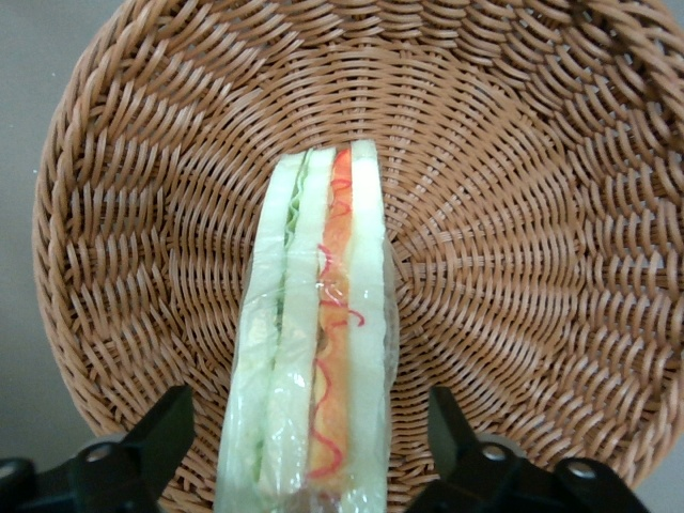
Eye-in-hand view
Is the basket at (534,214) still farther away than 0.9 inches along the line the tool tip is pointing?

yep

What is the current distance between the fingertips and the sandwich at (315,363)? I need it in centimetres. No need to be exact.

4

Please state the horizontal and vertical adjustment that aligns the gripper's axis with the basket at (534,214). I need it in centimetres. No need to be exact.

10 to the right and 7 up

